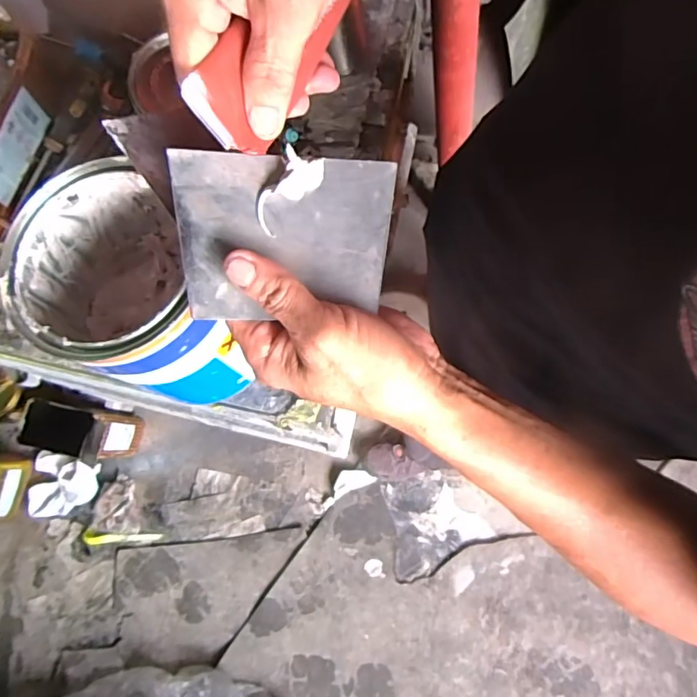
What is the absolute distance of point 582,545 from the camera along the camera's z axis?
0.293m

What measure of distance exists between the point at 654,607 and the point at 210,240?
32.4 cm

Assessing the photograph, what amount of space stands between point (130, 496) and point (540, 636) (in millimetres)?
1070

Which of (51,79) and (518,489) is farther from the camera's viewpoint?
(51,79)

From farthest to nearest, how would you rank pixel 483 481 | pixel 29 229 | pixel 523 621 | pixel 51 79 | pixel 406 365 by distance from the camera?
1. pixel 523 621
2. pixel 51 79
3. pixel 29 229
4. pixel 483 481
5. pixel 406 365

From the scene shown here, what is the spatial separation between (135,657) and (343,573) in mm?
535

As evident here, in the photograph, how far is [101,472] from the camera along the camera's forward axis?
1.290 meters

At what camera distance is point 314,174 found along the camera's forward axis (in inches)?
10.88

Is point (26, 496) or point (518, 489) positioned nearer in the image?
point (518, 489)

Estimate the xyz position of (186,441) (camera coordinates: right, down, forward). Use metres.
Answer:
(-0.426, 0.244, 1.327)

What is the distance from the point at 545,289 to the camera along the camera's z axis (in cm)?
30.1

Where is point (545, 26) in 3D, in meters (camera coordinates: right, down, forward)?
(0.361, -0.592, 0.925)

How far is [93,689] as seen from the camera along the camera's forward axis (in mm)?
1178

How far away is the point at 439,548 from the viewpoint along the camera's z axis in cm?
125.5

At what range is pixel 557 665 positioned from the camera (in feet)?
3.914

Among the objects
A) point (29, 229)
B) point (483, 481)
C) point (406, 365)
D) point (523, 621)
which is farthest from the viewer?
point (523, 621)

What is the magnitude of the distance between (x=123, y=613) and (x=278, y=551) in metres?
0.402

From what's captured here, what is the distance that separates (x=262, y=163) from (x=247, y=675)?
1.270 meters

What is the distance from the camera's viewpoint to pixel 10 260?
1.277 feet

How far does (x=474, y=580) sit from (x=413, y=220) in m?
0.930

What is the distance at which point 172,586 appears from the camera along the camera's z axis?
1.238 meters

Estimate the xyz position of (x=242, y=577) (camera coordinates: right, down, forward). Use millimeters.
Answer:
(-260, 564, 1240)

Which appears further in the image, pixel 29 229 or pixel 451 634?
pixel 451 634
